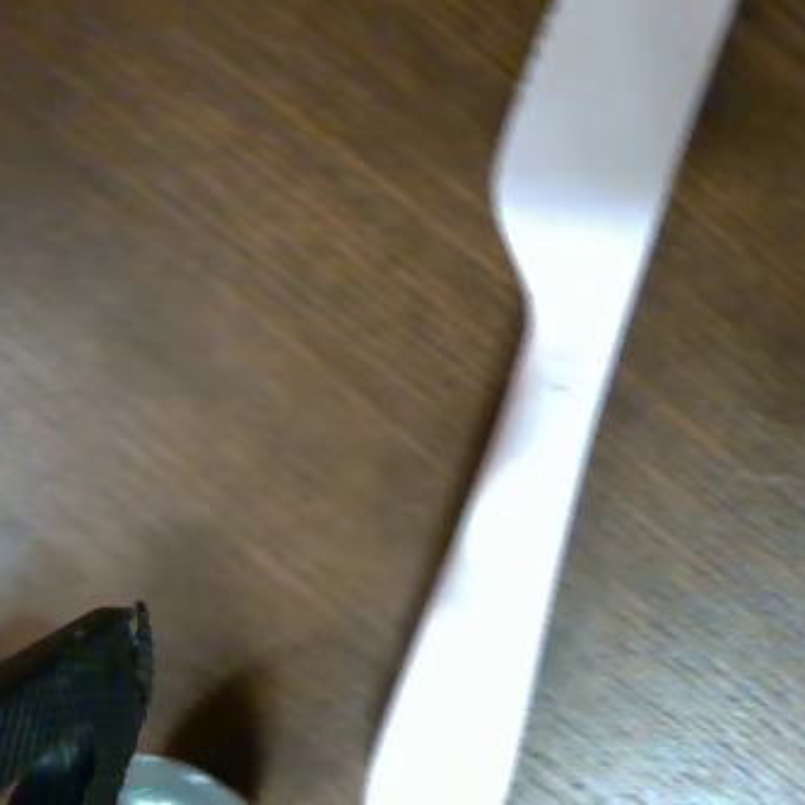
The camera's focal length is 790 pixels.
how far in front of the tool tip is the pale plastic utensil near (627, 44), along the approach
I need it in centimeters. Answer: 4.1
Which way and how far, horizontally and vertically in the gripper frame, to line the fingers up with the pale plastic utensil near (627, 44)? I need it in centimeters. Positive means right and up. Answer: 1.5, 6.6
